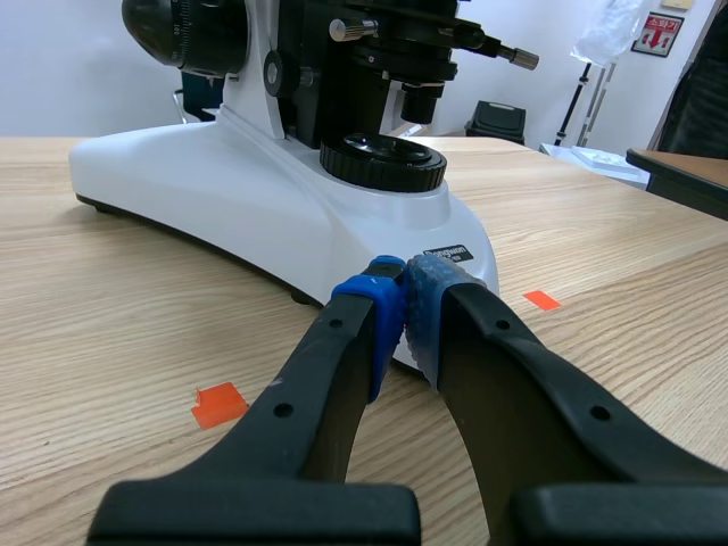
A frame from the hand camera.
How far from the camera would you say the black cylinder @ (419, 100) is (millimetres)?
220
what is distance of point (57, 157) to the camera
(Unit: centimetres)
38.0
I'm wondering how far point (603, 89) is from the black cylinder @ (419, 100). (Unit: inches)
100.3
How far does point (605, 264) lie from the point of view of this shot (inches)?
14.6
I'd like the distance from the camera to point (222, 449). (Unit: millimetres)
60
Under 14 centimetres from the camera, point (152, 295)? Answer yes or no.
no
